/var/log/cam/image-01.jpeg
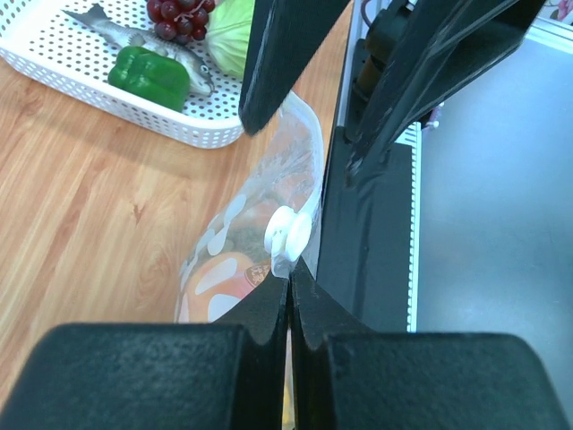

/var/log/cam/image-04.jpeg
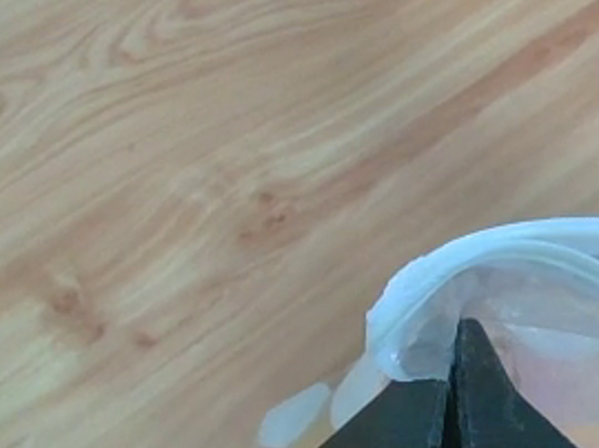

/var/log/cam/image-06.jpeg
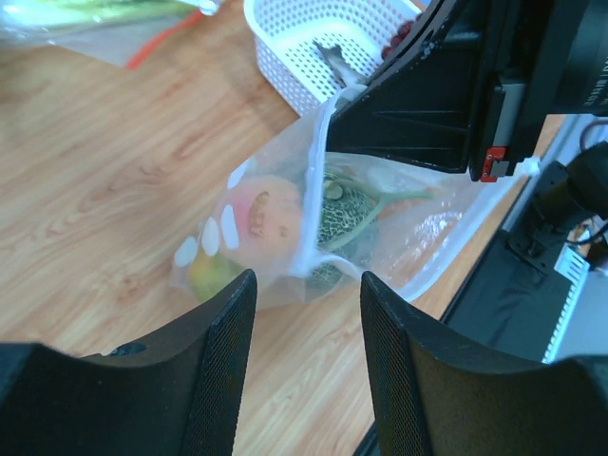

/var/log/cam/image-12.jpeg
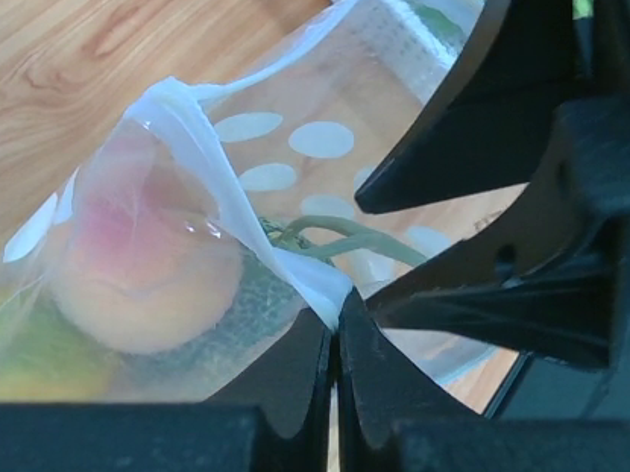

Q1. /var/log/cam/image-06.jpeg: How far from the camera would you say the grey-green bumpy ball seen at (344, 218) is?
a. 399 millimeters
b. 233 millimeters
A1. b.

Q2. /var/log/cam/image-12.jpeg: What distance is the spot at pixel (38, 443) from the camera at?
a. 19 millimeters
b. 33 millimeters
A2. b.

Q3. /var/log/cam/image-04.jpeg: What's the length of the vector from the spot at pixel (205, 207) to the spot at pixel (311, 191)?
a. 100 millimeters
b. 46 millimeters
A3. b.

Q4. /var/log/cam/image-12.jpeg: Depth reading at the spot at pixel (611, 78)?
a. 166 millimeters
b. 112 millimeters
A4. b.

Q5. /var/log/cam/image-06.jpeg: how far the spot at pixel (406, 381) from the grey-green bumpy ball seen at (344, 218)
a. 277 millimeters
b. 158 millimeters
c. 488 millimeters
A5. b.

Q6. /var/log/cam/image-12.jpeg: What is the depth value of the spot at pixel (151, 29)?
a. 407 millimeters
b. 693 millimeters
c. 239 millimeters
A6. a.

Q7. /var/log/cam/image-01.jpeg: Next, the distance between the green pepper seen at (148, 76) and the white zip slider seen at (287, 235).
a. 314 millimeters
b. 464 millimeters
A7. a.

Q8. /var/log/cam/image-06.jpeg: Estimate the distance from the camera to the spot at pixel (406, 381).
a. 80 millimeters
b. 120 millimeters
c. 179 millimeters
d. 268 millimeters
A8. a.

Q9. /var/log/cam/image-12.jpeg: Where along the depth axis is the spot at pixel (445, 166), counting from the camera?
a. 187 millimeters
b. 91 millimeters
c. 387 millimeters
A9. a.

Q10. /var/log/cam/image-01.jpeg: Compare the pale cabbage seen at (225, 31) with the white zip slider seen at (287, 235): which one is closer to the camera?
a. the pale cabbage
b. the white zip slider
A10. b.

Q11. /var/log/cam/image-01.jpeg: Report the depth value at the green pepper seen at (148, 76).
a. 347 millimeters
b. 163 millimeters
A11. a.

